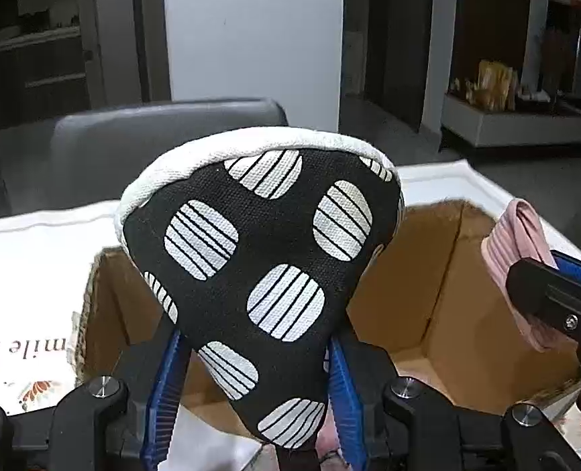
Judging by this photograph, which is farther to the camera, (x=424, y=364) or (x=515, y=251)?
(x=424, y=364)

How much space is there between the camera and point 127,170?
552 mm

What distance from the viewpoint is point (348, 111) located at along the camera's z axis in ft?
10.350

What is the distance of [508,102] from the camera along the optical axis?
7.056 feet

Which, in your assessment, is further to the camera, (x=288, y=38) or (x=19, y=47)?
(x=19, y=47)

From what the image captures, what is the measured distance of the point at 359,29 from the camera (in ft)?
10.522

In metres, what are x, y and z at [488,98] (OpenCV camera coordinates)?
(1.178, -0.773, 2.127)

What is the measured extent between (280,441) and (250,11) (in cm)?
129.3

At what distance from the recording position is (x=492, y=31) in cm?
217.5

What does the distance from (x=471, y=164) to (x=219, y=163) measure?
2533mm

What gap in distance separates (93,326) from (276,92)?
50.05 inches

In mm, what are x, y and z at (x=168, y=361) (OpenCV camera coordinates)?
(-27, 29, 89)

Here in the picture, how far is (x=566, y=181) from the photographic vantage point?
7.256 feet

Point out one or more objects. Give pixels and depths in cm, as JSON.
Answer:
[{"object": "black oven mitt", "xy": [259, 260], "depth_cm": 9.3}, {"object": "open cardboard box", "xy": [434, 287], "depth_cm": 29.3}]

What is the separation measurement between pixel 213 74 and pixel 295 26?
313mm

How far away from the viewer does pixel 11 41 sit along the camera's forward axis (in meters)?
2.381

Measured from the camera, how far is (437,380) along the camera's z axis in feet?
1.008

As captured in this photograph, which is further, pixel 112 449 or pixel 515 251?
pixel 515 251
